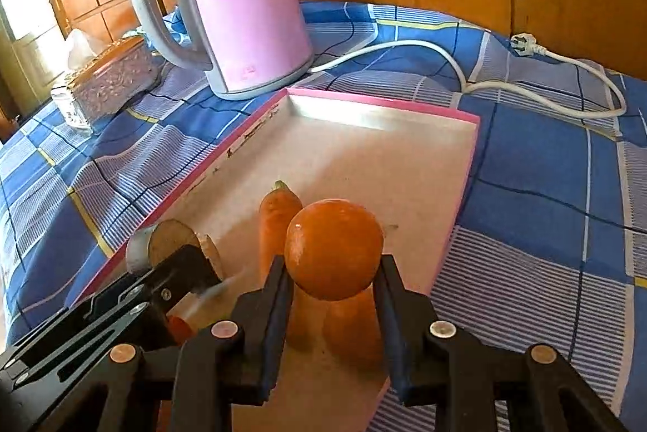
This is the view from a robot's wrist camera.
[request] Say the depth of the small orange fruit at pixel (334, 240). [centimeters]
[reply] In this image, the depth of the small orange fruit at pixel (334, 240) is roughly 10.2 cm.
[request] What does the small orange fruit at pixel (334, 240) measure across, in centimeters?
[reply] The real width of the small orange fruit at pixel (334, 240) is roughly 3.0 cm.
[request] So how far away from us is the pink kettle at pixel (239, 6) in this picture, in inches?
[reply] The camera is separated from the pink kettle at pixel (239, 6) by 12.7 in.
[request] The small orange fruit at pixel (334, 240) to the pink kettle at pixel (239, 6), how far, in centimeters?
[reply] The real-world distance between the small orange fruit at pixel (334, 240) and the pink kettle at pixel (239, 6) is approximately 31.0 cm.
